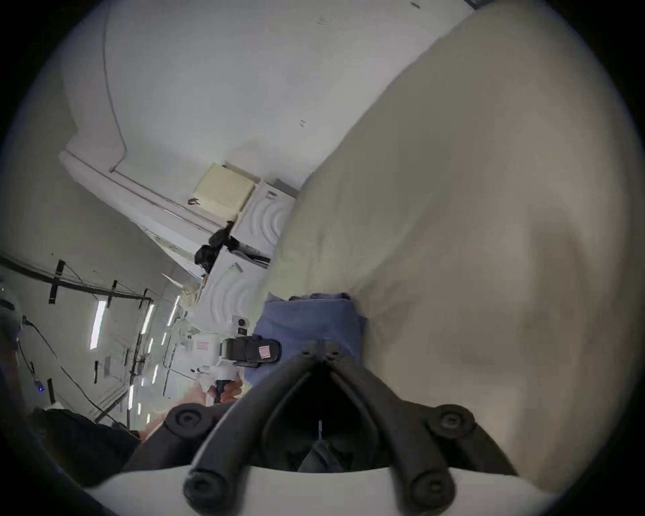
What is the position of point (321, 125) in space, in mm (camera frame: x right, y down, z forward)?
(-3, -820, 991)

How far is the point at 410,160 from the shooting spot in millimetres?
231

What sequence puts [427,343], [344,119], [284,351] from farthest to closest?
[344,119]
[284,351]
[427,343]

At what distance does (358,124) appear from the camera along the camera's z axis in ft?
2.563

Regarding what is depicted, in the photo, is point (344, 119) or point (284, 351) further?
point (344, 119)

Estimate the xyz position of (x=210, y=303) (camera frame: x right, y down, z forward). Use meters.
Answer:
(-0.710, 0.282, 1.059)

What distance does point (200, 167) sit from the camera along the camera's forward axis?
161.9cm

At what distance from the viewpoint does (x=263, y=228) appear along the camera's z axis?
135.0 cm

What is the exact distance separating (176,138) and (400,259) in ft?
7.127

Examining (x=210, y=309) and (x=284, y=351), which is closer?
(x=284, y=351)

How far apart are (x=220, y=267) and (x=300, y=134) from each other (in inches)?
40.42

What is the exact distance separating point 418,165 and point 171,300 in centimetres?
762.7

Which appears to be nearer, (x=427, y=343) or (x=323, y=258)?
(x=427, y=343)

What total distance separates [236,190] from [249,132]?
501mm

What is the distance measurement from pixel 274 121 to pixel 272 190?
568 mm

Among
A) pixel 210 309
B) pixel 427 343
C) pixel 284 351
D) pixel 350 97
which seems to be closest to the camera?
pixel 427 343

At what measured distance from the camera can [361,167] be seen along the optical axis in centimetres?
40.3

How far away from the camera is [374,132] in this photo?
1.460 ft

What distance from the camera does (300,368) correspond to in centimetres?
7.7

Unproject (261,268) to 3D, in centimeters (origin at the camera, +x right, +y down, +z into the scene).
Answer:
(-41.6, 6.8, 127.0)

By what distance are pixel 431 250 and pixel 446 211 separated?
4.1cm

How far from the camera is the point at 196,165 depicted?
160.0cm

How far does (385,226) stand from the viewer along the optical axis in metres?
0.230
